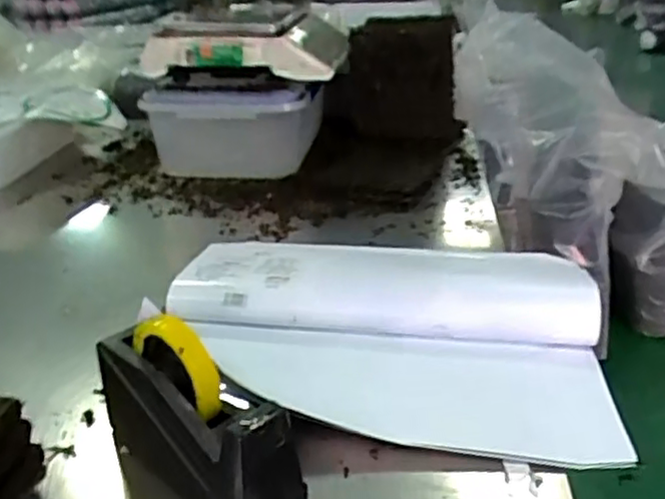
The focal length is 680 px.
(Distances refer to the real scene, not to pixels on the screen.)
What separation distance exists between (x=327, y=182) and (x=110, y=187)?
1.298 ft

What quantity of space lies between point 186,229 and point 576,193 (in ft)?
2.998

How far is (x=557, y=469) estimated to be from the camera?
570mm

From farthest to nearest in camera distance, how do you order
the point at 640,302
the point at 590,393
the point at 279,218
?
the point at 640,302 > the point at 279,218 > the point at 590,393

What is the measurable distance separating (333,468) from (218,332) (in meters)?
0.242

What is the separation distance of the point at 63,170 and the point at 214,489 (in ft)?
3.273

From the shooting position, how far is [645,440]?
4.753ft

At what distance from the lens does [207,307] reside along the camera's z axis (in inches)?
30.93

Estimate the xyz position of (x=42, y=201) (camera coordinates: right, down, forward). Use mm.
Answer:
(-500, -82, 1177)

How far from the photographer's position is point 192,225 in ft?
3.532

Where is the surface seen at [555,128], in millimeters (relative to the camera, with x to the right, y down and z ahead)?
(515, -279, 1578)

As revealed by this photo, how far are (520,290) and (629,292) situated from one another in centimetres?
111.9

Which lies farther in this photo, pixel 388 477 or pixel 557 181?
pixel 557 181

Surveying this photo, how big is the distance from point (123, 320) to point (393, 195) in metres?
0.452

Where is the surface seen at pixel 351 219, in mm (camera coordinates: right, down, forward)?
(28, -45, 1045)

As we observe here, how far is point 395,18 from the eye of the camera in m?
1.529

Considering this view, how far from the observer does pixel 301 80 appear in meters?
1.239

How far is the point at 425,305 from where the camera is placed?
0.744m

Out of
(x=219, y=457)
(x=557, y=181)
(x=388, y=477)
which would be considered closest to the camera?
(x=219, y=457)

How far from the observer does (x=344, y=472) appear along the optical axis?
579 millimetres

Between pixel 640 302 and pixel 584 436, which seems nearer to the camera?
pixel 584 436

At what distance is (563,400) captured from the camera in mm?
663

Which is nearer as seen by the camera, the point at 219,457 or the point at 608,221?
the point at 219,457
